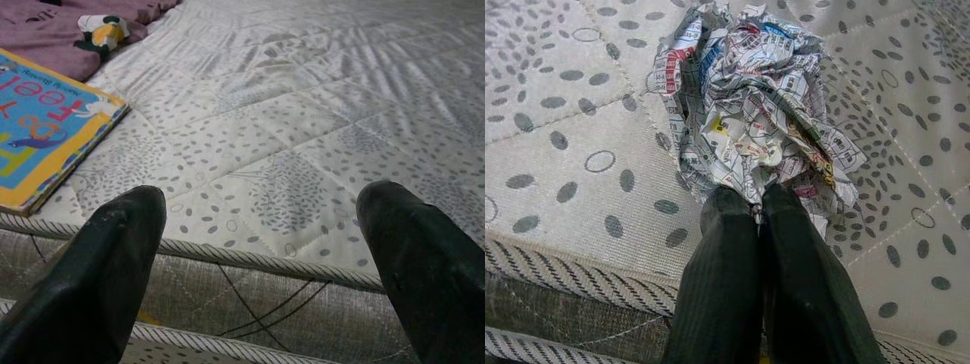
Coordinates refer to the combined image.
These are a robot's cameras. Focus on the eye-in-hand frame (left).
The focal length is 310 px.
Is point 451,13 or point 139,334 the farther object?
point 451,13

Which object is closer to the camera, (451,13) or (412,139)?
(412,139)

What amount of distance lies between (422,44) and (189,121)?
0.549 meters

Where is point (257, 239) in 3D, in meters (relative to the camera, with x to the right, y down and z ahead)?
(0.010, 0.044, 0.234)

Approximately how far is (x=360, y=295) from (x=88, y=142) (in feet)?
0.931

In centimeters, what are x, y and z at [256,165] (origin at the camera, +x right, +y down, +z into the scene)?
(1.2, -1.6, 29.8)

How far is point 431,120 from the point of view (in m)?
0.381

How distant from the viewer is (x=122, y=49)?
1.706 feet

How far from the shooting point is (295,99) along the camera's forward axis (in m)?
0.404

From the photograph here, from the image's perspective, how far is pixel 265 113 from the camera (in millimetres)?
373

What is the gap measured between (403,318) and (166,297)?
0.597 feet

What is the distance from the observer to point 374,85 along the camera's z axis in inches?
17.72

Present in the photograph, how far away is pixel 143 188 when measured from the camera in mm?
96

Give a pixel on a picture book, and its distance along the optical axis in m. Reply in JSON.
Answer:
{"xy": [45, 137], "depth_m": 0.296}

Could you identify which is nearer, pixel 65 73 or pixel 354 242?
pixel 354 242

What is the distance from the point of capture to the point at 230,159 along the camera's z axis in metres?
0.304

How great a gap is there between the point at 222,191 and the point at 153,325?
0.118 metres

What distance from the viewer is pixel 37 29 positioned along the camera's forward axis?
0.488m
